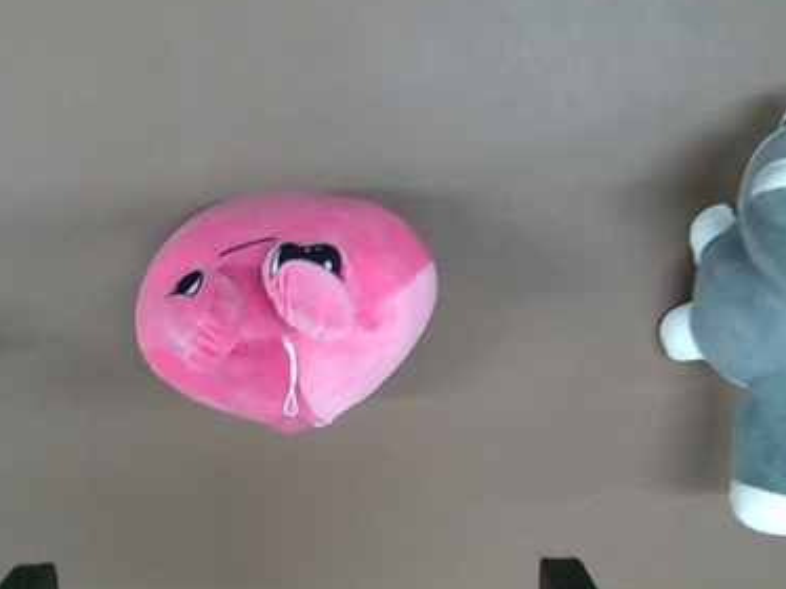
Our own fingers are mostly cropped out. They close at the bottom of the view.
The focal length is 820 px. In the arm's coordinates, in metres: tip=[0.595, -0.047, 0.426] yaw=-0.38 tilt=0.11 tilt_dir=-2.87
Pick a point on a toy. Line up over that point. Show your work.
Toy: pixel (286, 301)
Going straight down, the gripper lands at: (373, 291)
Gap right in the image ≈ -0.041 m
Gap up in the image ≈ 0.004 m
Image right, in the arm's axes = (cos(yaw), sin(yaw)) = (cos(-0.38), sin(-0.38)) = (0.929, -0.371)
Image up, in the arm's axes = (-sin(yaw), cos(yaw)) = (0.371, 0.929)
Move = gap right × image right + gap up × image up = -0.041 × (0.929, -0.371) + 0.004 × (0.371, 0.929) = (-0.037, 0.019) m
Goal = tip + move = (0.595, -0.047) + (-0.037, 0.019) = (0.558, -0.028) m
Length of the move = √((-0.037)² + 0.019²) = 0.042 m
Already lined up (within 0.02 m)? 0.042 ≥ 0.02, so no
